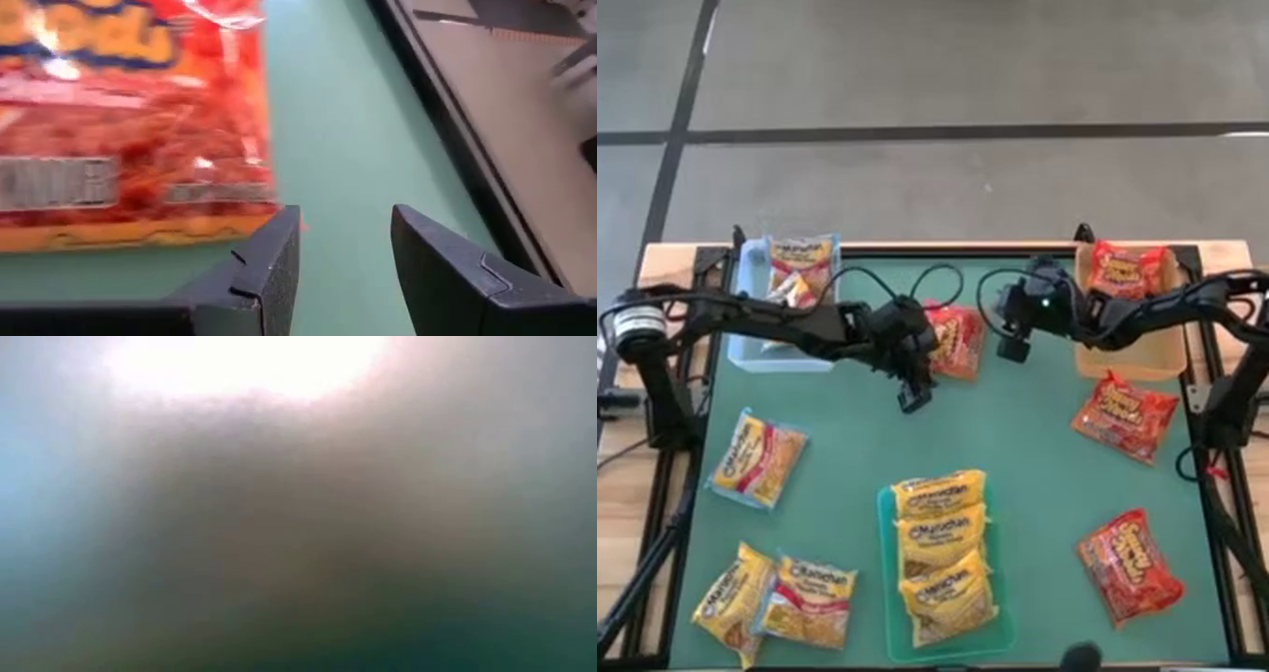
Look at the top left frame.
<question>At what distance from the camera does pixel [455, 153] appear?</question>
<answer>21.5 cm.</answer>
<question>which is deeper pixel [494, 13] or pixel [392, 270]</question>
<answer>Pixel [494, 13].</answer>
<question>pixel [292, 256] further from lens than pixel [290, 76]
Return a boolean.</question>
<answer>False</answer>
<question>the depth at pixel [429, 91]?</question>
<answer>22.8 cm.</answer>
<question>What distance is pixel [482, 171] from the camera at?</question>
<answer>20.2 cm.</answer>
<question>How far is it from pixel [429, 91] over to pixel [494, 13]?</question>
<answer>272.9 cm.</answer>
